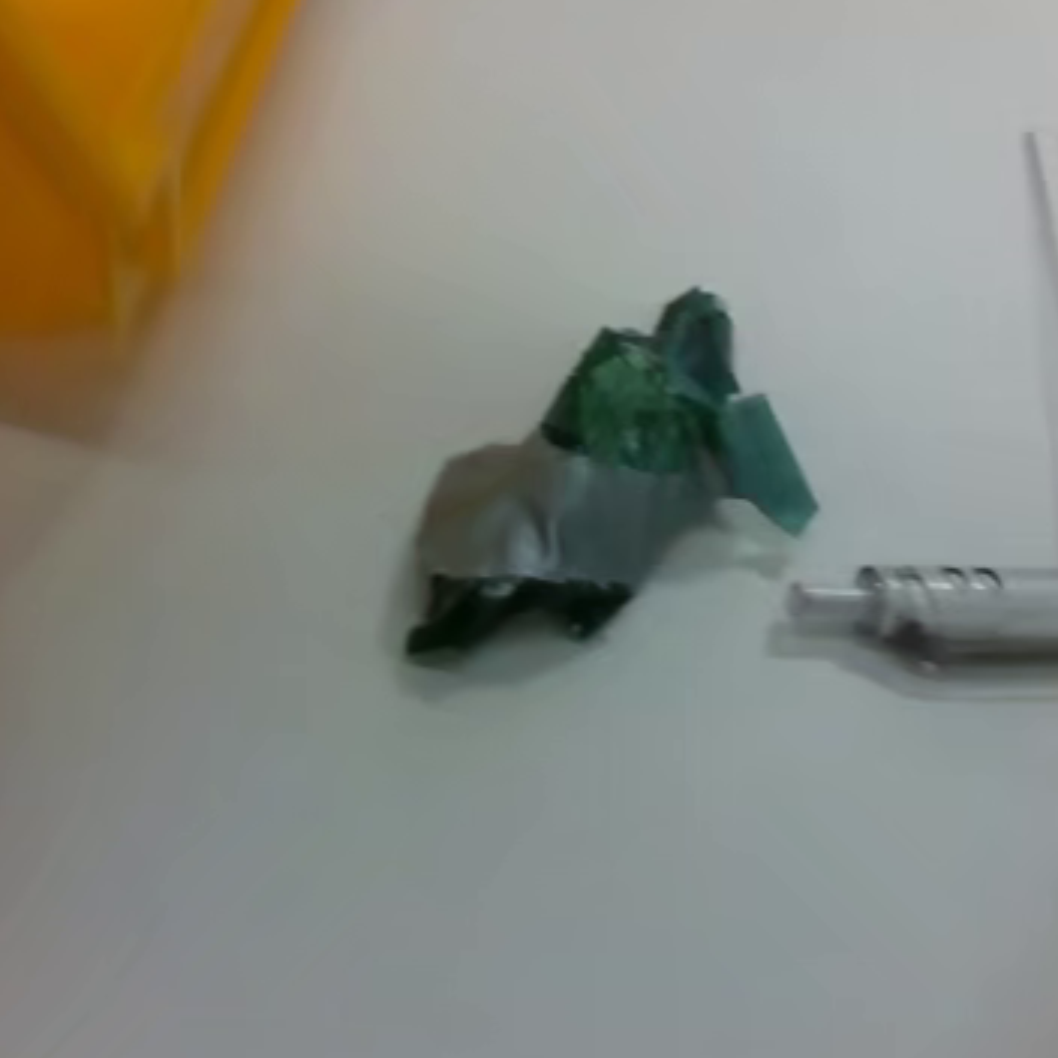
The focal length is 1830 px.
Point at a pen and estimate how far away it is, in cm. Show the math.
Position in the image: (1002, 611)
Edges: (1002, 569), (1002, 668)
Span in pixels = 668 - 569 = 99 px
Physical span ≈ 1.5 cm
Distance from the camera = focal length · physical span / span in pixels = 1830 · 1.5 / 99 = 27.7 cm
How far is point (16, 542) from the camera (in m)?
0.282
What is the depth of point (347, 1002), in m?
0.248
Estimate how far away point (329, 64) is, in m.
0.342
